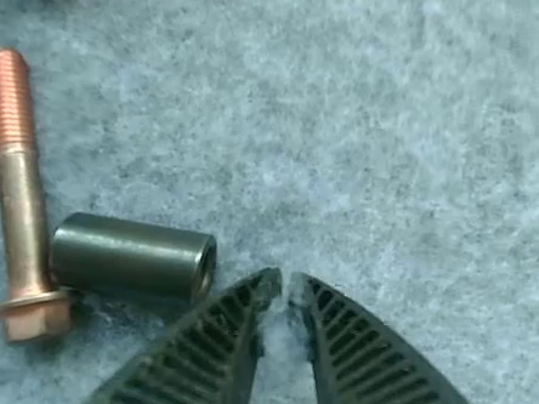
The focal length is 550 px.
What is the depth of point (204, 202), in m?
0.140
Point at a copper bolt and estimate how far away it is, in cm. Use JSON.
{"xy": [34, 312], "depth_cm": 12.6}
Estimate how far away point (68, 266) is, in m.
0.123
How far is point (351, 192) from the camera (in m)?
0.140
